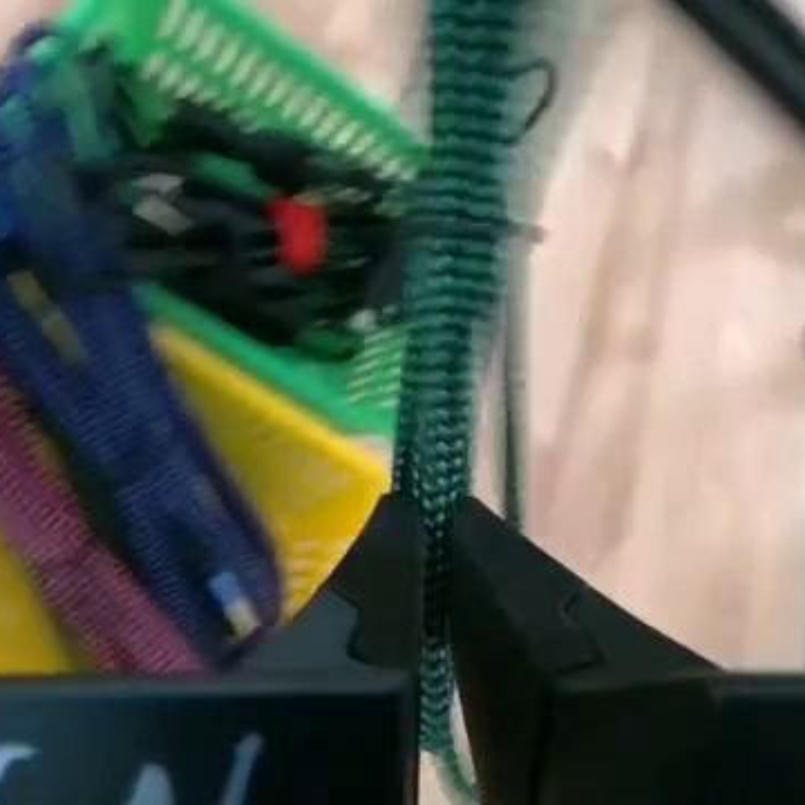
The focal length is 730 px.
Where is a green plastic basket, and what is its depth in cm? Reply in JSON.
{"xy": [202, 48], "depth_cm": 25.1}
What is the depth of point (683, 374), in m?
0.397
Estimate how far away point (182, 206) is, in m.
0.220
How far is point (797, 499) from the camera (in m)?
0.422
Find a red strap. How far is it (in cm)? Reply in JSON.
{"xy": [302, 224], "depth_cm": 24.7}
